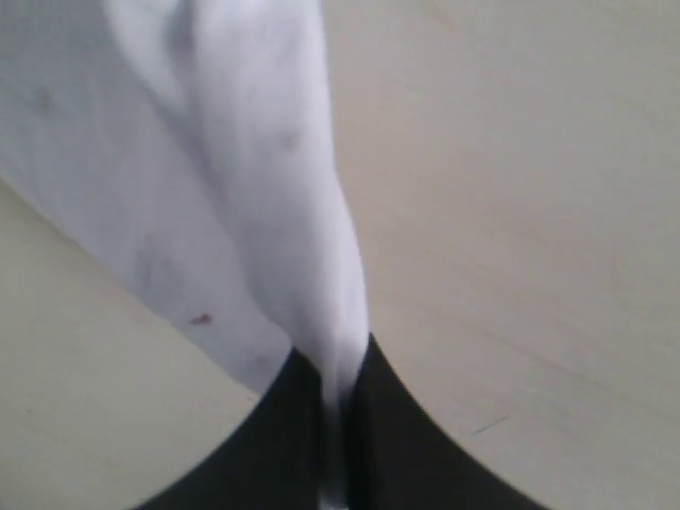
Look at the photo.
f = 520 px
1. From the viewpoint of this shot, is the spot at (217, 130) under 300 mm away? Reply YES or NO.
YES.
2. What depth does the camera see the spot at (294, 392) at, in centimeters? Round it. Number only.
9
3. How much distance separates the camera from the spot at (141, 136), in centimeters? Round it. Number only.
15
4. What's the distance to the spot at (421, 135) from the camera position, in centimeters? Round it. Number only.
13
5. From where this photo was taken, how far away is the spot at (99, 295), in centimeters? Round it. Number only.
19
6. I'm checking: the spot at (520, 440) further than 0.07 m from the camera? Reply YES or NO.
YES.
